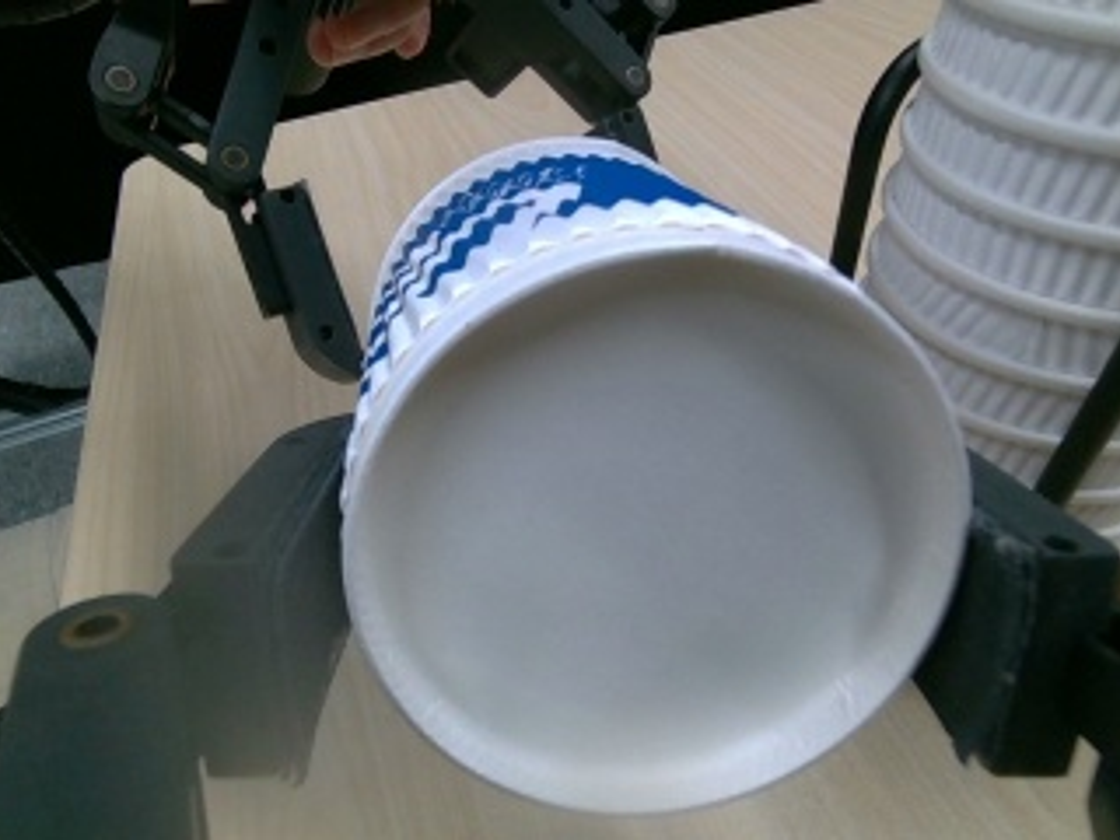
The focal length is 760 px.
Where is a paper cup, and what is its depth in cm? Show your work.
Pixel: (656, 463)
Edge pixels: (473, 767), (780, 237)
Apparent size = √((780 − 473)² + (767 − 237)²) = 612 px
Real size ≈ 5.8 cm
Distance = focal length × real size / apparent size = 760 × 5.8 / 612 = 7.2 cm
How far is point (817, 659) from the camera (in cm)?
7.9
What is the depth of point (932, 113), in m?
0.141
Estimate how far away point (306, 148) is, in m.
0.451
